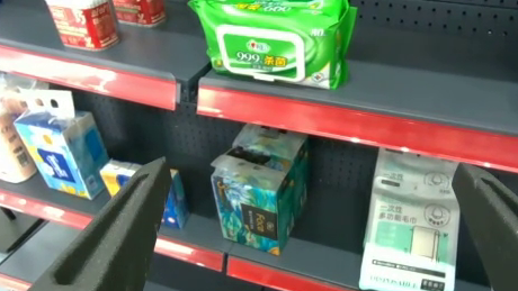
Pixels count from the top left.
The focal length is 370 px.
- Facing the same way as the lens, would the teal box at (x=63, y=141) be off to your right or left?
= left
- Suppose the robot is aiming for the green wipes pack at (x=278, y=36) but is positioned above the white-and-green pack at (x=413, y=219) by mistake. To fix this, should it move left or right?
= left
- To wedge a folded napkin into the gap between the green wipes pack at (x=278, y=36) and the white-and-green pack at (x=413, y=219), which side of the white-and-green pack at (x=413, y=219) should it go against, from the camera's view: right or left?
= left
- If this photo were turned upside down, which would then appear lower in it: the green wipes pack at (x=278, y=36) or the white-and-green pack at (x=413, y=219)?
= the green wipes pack
